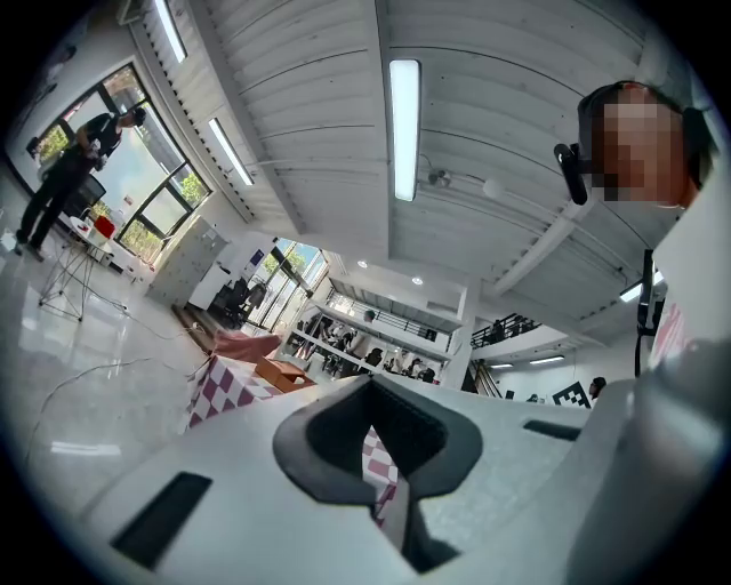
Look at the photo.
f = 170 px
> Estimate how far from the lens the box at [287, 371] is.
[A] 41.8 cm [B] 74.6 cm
[B] 74.6 cm
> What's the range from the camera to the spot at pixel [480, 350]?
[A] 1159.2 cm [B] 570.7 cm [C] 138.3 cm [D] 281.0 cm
[B] 570.7 cm
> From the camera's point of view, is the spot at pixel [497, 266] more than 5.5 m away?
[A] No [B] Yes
[A] No
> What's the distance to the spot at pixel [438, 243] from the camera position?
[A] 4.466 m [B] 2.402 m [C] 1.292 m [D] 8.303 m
[B] 2.402 m
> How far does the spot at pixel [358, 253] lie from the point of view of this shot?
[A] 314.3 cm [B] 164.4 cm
[A] 314.3 cm
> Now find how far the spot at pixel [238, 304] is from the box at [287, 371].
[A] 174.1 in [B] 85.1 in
[A] 174.1 in
